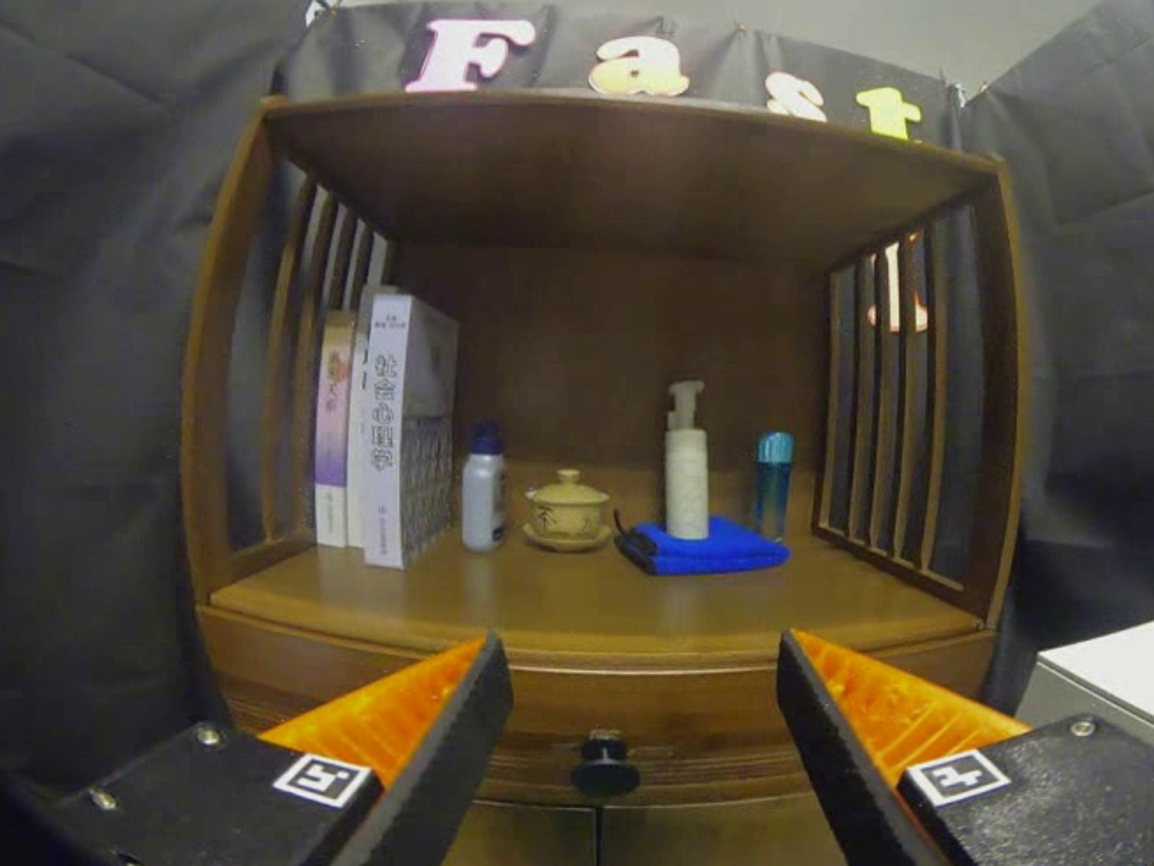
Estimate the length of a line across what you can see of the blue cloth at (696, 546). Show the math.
Actual span ≈ 13.2 cm
Endpoints: (624, 554), (766, 539)
Span in pixels = √((766 − 624)² + (554 − 539)²) = 143 px
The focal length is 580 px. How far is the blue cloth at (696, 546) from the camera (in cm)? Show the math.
Depth = focal length × actual span / span in pixels = 580 × 13.2 / 143 = 53.5 cm
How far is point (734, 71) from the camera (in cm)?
132.6
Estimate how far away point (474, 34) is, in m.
1.190
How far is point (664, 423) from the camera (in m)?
0.662
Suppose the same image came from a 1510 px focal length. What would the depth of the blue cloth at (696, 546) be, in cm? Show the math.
Depth = focal length × actual span / span in pixels = 1510 × 13.2 / 143 = 139.4 cm
